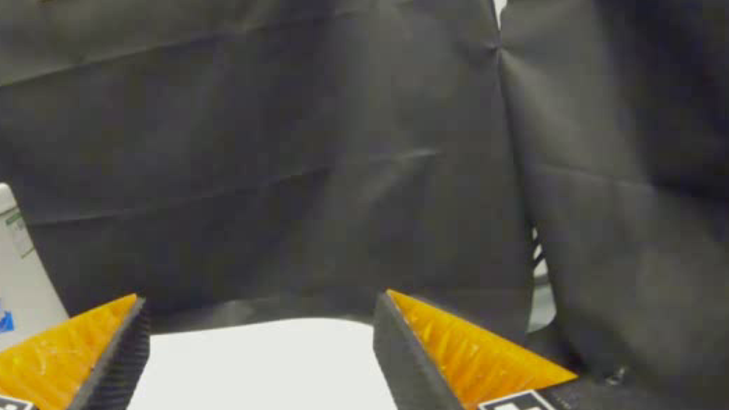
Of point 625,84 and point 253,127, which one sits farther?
point 253,127

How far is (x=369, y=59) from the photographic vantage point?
1.040 m

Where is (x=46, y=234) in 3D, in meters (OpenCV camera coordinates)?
(-0.802, 0.126, 0.949)

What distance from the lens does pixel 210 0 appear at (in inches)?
33.49

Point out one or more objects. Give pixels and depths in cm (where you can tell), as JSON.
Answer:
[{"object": "toilet lid", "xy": [258, 399]}, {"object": "black cloth wall", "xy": [230, 148], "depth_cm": 103.2}]

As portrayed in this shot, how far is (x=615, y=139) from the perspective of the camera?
2.390 ft

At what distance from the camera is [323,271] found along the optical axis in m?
1.236

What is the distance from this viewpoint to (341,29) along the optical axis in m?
0.997

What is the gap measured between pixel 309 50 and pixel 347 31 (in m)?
0.108

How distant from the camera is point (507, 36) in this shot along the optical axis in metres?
0.951

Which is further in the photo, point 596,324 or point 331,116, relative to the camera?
point 331,116

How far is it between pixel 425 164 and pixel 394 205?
147mm

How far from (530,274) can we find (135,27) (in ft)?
4.003

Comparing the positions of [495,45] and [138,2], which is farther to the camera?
[495,45]

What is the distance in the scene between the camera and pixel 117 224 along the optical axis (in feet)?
3.309

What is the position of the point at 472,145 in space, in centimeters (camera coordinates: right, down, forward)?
(27.7, -16.3, 110.8)

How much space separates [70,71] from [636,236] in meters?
1.259

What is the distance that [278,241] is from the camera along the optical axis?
117.2 centimetres
